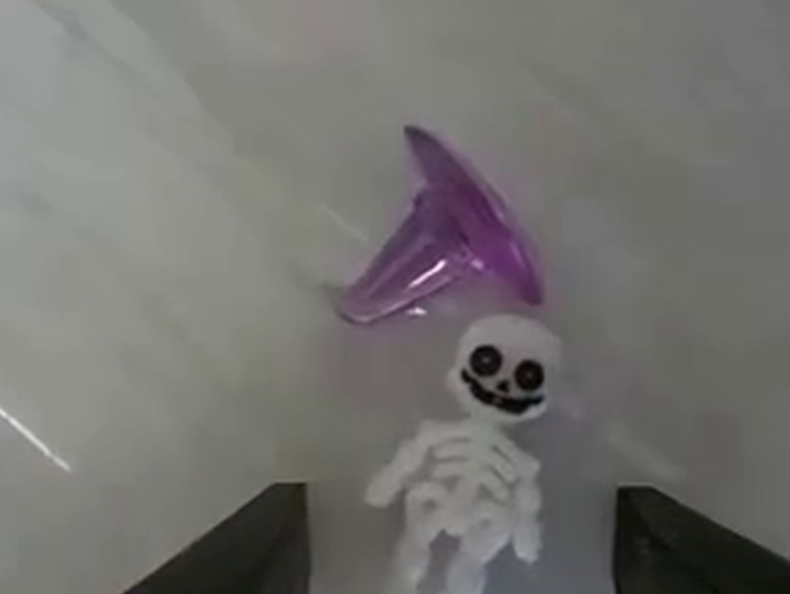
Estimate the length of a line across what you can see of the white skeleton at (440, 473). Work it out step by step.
True size ≈ 1.5 cm
Edges: (384, 468), (535, 484)
Size in pixels = √((535 − 384)² + (484 − 468)²) = 152 px
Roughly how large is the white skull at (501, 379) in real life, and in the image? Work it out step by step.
True size ≈ 1.1 cm
Edges: (491, 419), (517, 317)
Size in pixels = √((517 − 491)² + (419 − 317)²) = 105 px
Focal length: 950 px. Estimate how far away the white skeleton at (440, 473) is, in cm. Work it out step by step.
Distance from the camera = focal length × true size / size in pixels = 950 × 1.5 / 152 = 9.4 cm
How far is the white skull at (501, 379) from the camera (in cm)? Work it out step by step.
Distance from the camera = focal length × true size / size in pixels = 950 × 1.1 / 105 = 10.0 cm
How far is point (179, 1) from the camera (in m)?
0.107
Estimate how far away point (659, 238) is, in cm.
10.5
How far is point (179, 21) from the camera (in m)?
0.106
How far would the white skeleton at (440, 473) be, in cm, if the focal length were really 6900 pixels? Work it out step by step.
Distance from the camera = focal length × true size / size in pixels = 6900 × 1.5 / 152 = 68.1 cm
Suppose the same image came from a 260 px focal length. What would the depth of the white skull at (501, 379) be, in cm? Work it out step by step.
Distance from the camera = focal length × true size / size in pixels = 260 × 1.1 / 105 = 2.7 cm
